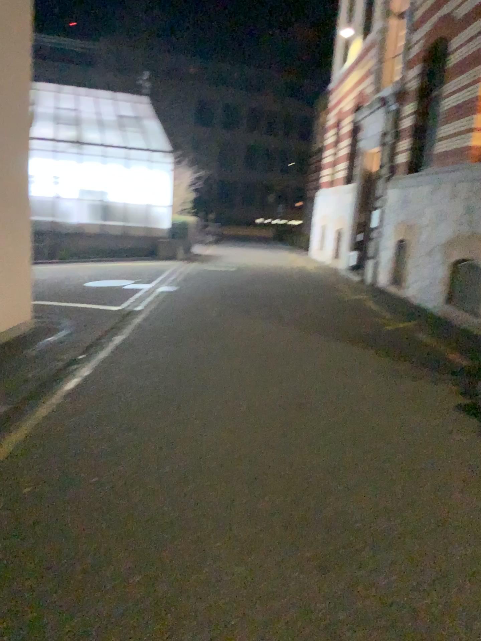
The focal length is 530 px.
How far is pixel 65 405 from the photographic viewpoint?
4.05 metres

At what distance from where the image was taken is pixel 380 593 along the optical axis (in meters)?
2.17

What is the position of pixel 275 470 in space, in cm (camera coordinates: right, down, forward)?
(22, 94, 318)

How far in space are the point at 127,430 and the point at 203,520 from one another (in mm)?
1218

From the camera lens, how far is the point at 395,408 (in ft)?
14.4

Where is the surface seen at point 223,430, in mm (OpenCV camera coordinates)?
(-117, 826, 3744)

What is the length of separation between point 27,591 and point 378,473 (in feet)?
6.64

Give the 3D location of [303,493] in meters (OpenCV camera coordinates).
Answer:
(0.35, 0.99, 2.93)

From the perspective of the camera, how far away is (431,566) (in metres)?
2.37

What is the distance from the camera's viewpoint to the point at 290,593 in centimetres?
214

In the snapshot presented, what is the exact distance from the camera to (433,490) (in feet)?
9.98

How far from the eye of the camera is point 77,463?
124 inches

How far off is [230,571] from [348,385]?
285 cm

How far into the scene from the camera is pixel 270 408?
423 cm

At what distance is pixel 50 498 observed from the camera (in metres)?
2.77

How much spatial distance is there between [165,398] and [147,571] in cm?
217

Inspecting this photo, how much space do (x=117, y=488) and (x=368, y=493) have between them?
4.54 ft
